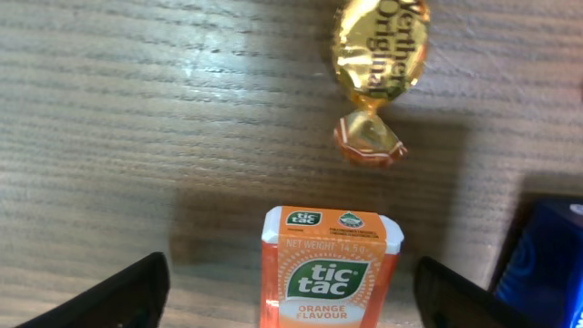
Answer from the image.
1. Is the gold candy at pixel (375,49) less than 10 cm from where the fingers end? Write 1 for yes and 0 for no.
1
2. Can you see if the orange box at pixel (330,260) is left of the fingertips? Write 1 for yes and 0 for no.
0
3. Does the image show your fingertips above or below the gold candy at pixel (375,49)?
below
